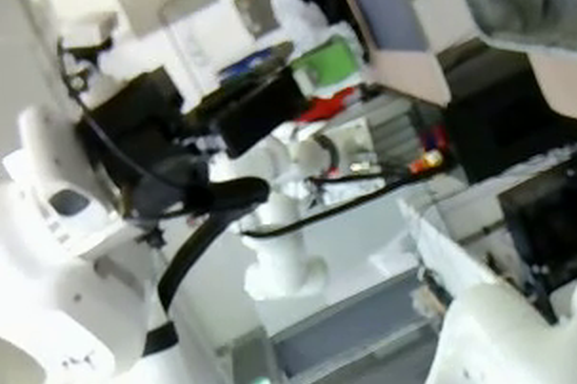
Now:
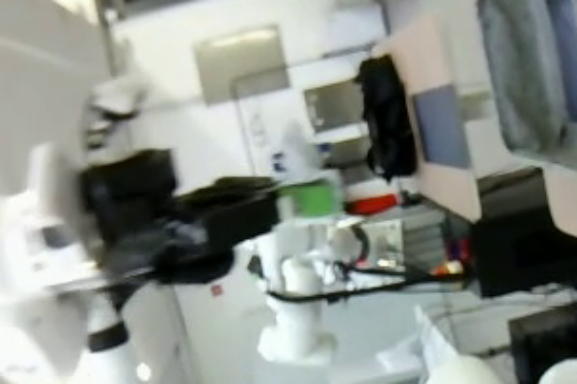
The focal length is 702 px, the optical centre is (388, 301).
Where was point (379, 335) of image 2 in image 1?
[367, 239]
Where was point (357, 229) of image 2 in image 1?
[320, 137]
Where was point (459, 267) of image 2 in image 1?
[439, 156]
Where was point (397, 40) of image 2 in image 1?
out of view
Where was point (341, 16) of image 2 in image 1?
out of view
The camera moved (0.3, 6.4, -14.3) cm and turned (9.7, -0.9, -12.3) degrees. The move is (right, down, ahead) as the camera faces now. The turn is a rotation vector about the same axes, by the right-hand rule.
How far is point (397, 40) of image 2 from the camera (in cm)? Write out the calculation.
Same point in image 1: out of view, so can't triangulate
Depth ≈ 231.1 cm
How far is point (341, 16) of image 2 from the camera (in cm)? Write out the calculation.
Same point in image 1: out of view, so can't triangulate
Depth ≈ 562.2 cm
